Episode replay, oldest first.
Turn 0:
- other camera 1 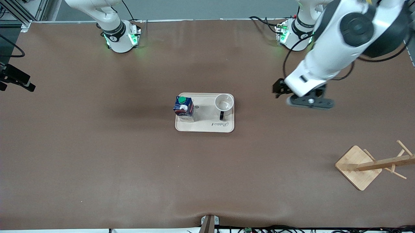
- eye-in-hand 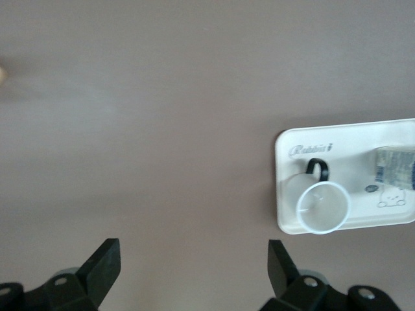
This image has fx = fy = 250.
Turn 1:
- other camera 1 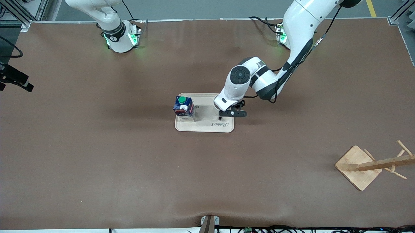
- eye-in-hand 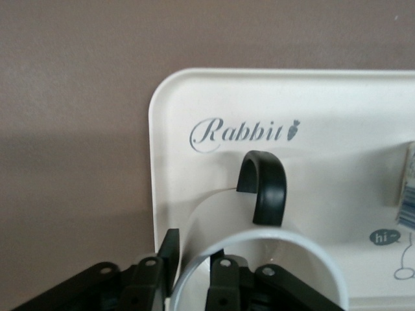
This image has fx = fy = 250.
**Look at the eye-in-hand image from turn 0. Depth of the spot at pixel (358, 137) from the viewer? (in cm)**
Approximately 49.8 centimeters.

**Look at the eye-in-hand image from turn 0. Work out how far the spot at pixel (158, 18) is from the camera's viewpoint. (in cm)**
Approximately 45.0 centimeters.

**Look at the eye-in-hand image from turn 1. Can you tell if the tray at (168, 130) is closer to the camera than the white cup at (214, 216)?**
No.

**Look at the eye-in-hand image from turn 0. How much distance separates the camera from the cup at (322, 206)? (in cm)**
Approximately 51.1 centimeters.

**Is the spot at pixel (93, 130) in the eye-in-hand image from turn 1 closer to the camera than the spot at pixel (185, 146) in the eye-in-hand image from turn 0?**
Yes.

